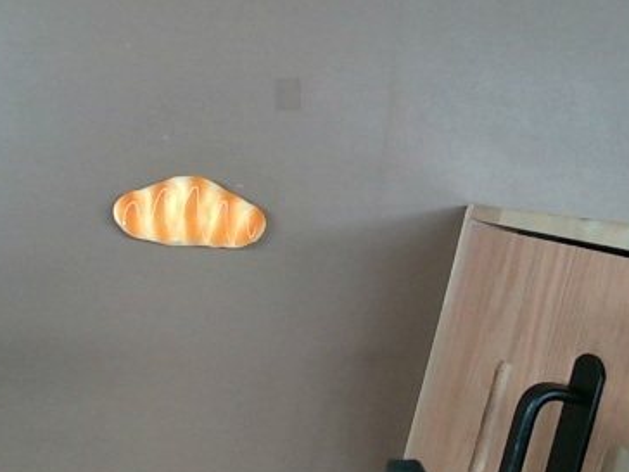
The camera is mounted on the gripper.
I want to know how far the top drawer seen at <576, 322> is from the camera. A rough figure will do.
The camera is 42 cm from the top drawer seen at <576, 322>.
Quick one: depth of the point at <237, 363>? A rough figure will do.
Depth: 63 cm.
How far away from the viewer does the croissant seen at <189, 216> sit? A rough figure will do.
Its depth is about 58 cm.
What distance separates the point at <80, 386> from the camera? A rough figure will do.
61 cm from the camera.
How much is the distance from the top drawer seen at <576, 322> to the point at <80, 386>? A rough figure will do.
Best guess: 43 cm.
